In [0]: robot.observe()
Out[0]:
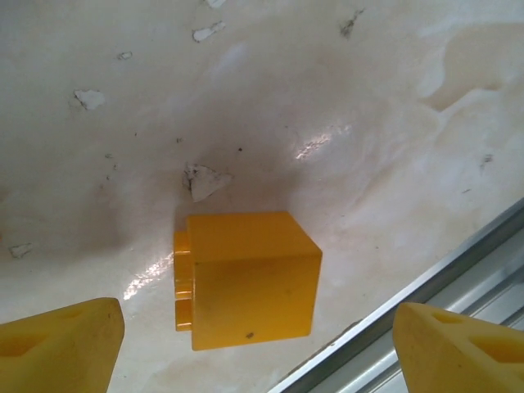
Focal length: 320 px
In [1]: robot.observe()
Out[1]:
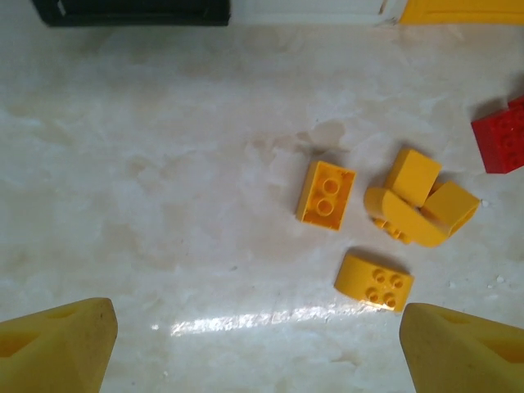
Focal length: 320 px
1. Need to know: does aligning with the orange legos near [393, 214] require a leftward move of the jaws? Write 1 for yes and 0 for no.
0
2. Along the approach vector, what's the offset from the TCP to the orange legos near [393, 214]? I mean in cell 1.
Around 14.3 cm to go.
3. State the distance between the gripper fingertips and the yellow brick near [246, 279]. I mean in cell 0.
1.2 cm in a straight line.
